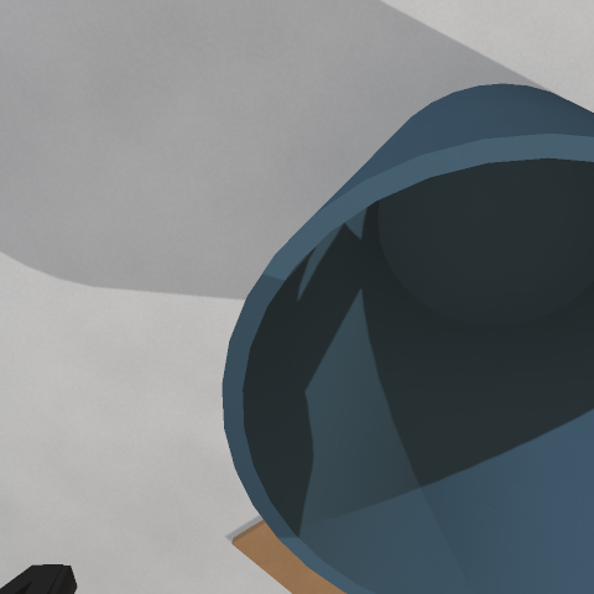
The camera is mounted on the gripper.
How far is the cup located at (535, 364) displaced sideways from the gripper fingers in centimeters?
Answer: My estimate is 2.8 cm right.
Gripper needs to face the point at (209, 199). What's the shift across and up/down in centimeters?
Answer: 5.0 cm left and 2.6 cm up, then it's aligned.
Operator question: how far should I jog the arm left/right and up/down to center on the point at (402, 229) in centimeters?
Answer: Shift 0.3 cm left and 2.2 cm up.
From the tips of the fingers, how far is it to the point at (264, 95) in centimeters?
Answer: I estimate 11.0 cm.
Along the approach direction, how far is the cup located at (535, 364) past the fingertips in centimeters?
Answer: The cup located at (535, 364) is 6.6 cm ahead.
